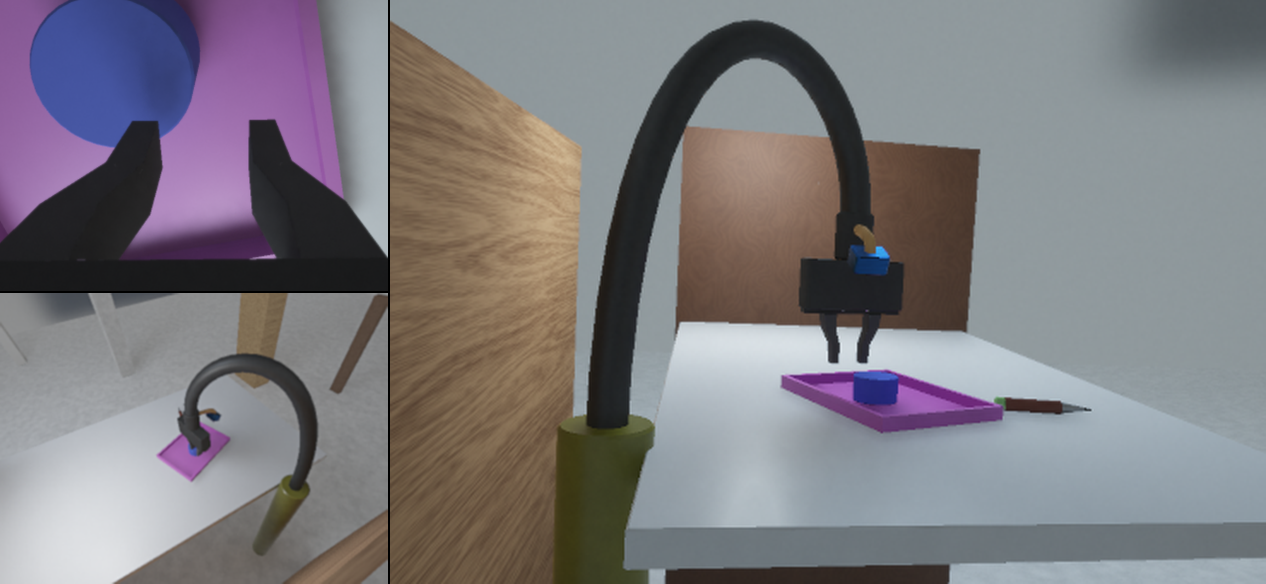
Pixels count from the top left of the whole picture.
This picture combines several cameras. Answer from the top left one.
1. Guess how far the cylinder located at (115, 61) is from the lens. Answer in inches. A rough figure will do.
Maybe 6 inches.
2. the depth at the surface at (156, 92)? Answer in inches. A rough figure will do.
Around 6 inches.
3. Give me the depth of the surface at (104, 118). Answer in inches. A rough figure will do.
That's 6 inches.
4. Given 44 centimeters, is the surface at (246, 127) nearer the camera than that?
Yes
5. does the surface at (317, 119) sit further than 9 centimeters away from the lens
Yes
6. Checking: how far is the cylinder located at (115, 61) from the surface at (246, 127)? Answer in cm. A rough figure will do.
~7 centimeters
